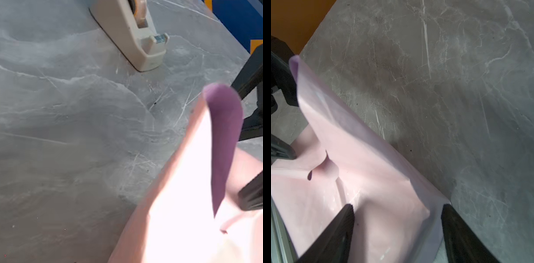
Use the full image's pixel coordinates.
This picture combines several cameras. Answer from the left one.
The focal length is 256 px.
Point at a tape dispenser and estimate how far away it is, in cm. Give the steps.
Location: (129, 21)
Edges: (109, 38), (147, 8)
Span in the image = √((147 - 109)² + (38 - 8)²) = 48 px
Real span ≈ 6.3 cm
Distance = focal length · real span / span in the image = 256 · 6.3 / 48 = 33.6 cm
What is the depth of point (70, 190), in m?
0.24
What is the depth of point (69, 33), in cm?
32.1
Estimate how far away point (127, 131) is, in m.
0.30
